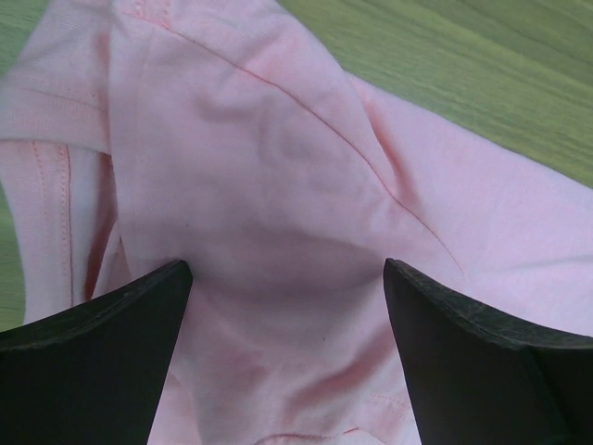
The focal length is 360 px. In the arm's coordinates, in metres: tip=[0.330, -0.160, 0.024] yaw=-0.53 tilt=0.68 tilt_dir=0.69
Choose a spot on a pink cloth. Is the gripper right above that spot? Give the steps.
Pink cloth: at (192, 130)
Going straight down, the gripper lands at: (284, 266)
Gap right in the image ~ -0.032 m
Gap up in the image ~ 0.055 m
Image right, in the arm's axes = (cos(yaw), sin(yaw)) = (cos(-0.53), sin(-0.53)) = (0.863, -0.506)
Image up, in the arm's axes = (-sin(yaw), cos(yaw)) = (0.506, 0.863)
Move = gap right * image right + gap up * image up = -0.032 * (0.863, -0.506) + 0.055 * (0.506, 0.863) = (0.000, 0.064) m
Goal = tip + move = (0.330, -0.160) + (0.000, 0.064) = (0.330, -0.096) m
Distance to move = sqrt(0.000**2 + 0.064**2) = 0.064 m
Lined up (within 0.02 m)? 0.064 >= 0.02, so no
